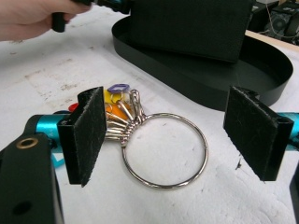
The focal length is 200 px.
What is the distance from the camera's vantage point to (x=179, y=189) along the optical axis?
17.2 centimetres

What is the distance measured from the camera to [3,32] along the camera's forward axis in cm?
28.0

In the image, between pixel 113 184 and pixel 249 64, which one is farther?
pixel 249 64

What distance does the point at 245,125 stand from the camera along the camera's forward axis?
0.091 meters

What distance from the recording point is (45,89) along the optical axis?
0.907 feet

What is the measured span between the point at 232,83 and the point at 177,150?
13.8 cm

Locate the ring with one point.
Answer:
(166,149)

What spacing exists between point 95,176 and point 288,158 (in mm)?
181

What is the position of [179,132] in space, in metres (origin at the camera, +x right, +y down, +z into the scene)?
(0.032, 0.023, 0.217)

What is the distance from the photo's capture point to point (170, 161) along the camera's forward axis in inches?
7.52

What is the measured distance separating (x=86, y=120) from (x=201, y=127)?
6.31 inches

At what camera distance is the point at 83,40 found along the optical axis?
0.387 metres

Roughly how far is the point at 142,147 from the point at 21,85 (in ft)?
0.673

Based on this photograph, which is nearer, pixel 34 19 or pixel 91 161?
pixel 91 161

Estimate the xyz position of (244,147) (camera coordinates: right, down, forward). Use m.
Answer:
(0.043, 0.016, 0.092)

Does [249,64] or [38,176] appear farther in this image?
[249,64]

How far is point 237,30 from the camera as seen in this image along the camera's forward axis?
0.939 feet

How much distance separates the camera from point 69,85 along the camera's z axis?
28.2cm
